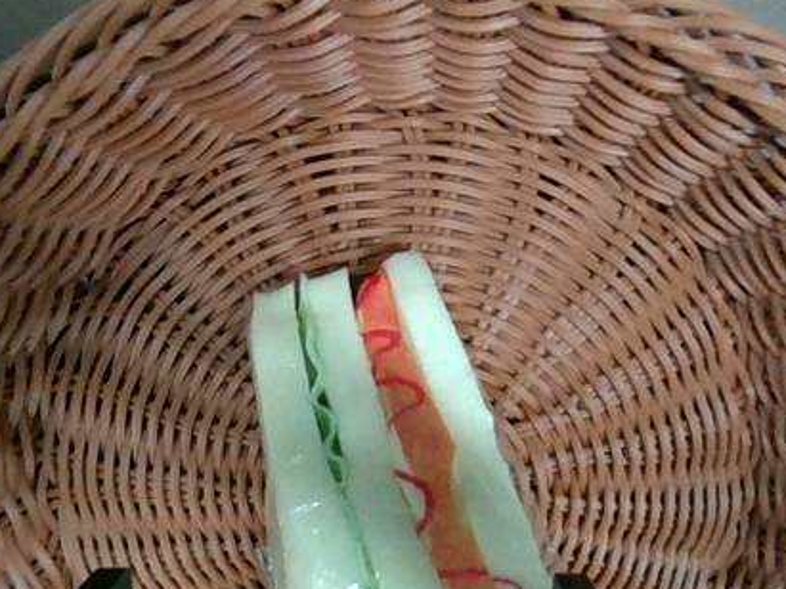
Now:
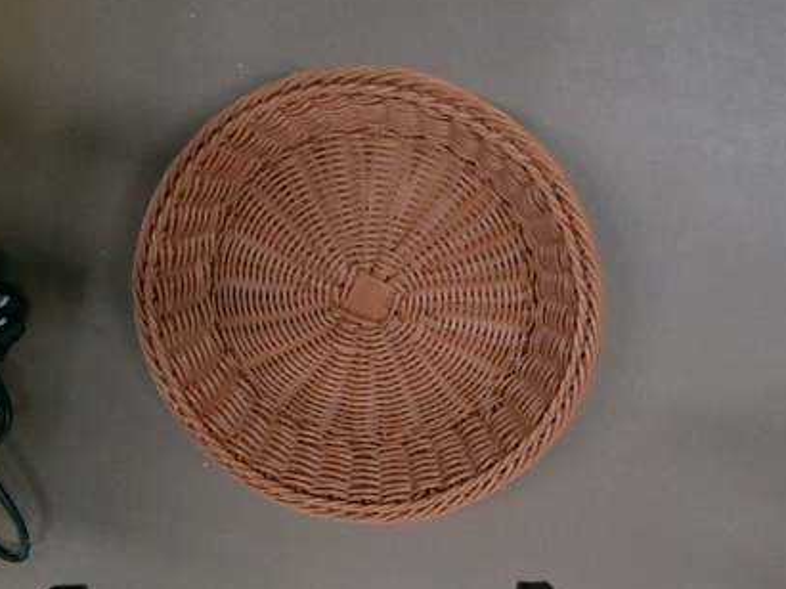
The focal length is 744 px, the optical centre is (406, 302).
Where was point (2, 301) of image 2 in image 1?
out of view
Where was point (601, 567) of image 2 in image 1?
out of view
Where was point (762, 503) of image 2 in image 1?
out of view
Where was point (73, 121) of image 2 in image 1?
out of view
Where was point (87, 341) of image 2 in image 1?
out of view
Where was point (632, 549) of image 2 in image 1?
out of view
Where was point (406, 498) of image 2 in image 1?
out of view
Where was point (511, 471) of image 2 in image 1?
out of view
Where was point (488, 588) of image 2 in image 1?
out of view
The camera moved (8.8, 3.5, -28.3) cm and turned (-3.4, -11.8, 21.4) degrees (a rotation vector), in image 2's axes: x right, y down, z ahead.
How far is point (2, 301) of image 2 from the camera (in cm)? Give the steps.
Same point in image 1: out of view, so can't triangulate
Depth ≈ 51.0 cm
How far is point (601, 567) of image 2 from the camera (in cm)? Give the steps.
Same point in image 1: out of view, so can't triangulate
Depth ≈ 55.5 cm
